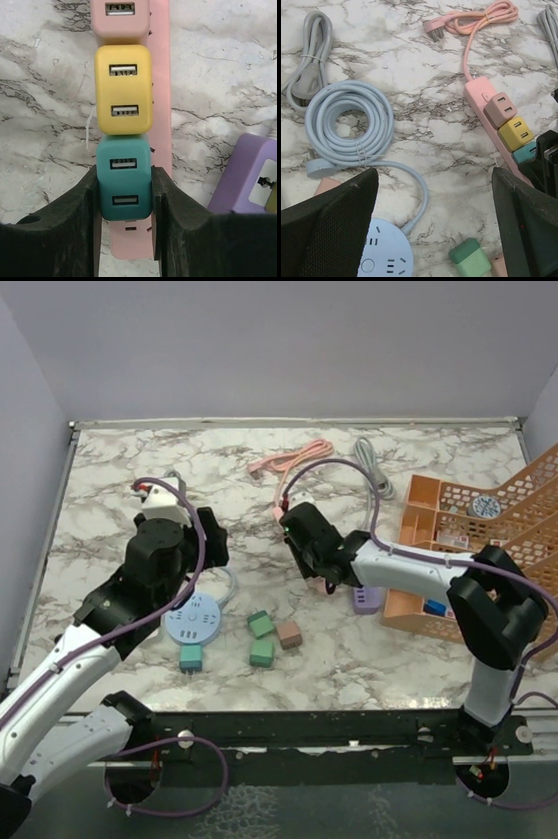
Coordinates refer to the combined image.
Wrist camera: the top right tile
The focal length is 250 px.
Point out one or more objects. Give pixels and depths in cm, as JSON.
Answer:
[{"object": "round blue power strip", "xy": [382, 258], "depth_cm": 30.5}]

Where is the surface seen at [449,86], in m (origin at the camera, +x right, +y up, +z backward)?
(0.054, 0.090, -0.437)

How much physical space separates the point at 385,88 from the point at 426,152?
0.125 meters

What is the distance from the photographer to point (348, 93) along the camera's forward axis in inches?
13.89

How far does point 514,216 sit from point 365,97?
0.292 m

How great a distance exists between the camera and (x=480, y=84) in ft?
1.363

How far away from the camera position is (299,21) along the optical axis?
1.420 feet

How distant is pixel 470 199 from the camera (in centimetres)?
37.5

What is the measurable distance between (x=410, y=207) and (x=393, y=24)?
32.5 centimetres

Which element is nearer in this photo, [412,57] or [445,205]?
[445,205]

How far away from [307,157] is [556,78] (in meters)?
0.476

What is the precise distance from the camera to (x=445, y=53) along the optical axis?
461 millimetres

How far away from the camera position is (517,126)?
1.140 ft

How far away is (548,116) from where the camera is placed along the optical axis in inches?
17.75

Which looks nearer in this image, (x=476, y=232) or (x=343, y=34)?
(x=476, y=232)

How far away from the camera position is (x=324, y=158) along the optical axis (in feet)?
1.073

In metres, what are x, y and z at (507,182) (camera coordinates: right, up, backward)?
(0.041, -0.020, -0.112)
